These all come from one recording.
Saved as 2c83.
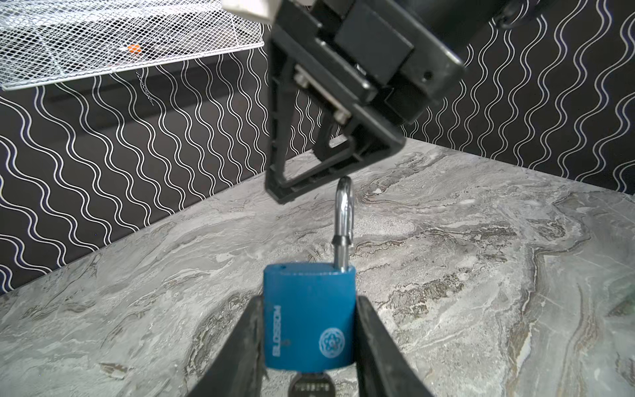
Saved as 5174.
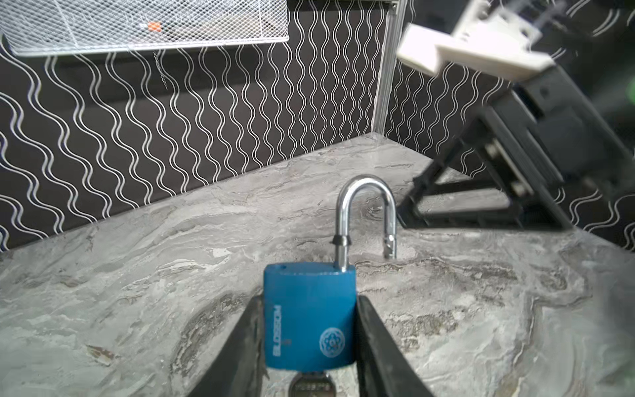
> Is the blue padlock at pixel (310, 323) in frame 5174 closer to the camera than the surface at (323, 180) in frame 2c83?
yep
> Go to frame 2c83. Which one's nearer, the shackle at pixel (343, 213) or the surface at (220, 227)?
the shackle at pixel (343, 213)
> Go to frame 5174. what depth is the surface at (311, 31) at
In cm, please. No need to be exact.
60 centimeters
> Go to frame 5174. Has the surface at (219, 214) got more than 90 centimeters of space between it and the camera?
nope
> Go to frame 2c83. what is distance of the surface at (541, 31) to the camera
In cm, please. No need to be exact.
44 centimeters
